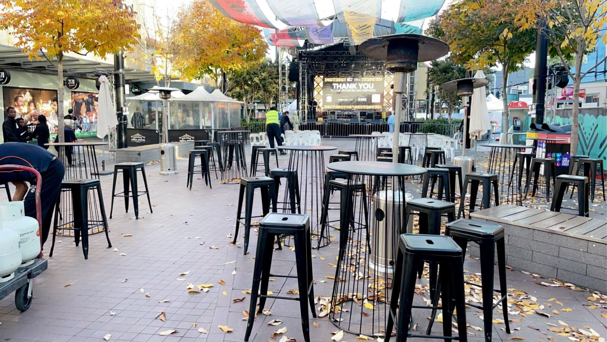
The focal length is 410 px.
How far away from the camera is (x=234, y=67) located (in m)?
20.2

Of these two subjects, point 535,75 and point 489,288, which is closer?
point 489,288

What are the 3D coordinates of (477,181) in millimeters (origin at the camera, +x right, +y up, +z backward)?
(2414, -142, -5625)

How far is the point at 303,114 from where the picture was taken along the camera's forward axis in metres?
28.9

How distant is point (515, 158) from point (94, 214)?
7.94m

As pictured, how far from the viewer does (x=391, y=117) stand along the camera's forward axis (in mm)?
19453

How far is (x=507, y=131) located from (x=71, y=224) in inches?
462

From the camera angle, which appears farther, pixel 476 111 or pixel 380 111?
pixel 380 111

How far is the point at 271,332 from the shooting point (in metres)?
2.91

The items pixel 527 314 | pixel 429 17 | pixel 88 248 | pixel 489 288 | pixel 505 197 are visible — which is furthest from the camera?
pixel 429 17

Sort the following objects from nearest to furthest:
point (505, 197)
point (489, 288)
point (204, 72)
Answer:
point (489, 288) → point (505, 197) → point (204, 72)

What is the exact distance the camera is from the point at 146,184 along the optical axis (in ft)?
20.7

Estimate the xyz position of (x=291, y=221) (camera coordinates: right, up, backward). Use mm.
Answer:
(-81, -356, -2840)

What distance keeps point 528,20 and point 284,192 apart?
6223 millimetres

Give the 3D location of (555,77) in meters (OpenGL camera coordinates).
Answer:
(8.21, 3.05, -13.23)

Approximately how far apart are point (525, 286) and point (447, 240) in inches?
73.2

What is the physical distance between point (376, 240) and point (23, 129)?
38.5 feet

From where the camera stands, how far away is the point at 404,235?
8.44 ft

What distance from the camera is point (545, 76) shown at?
10477 millimetres

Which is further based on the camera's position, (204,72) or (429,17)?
(204,72)

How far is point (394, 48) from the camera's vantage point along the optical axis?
369 centimetres

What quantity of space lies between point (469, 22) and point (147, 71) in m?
16.4

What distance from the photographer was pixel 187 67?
54.9 ft
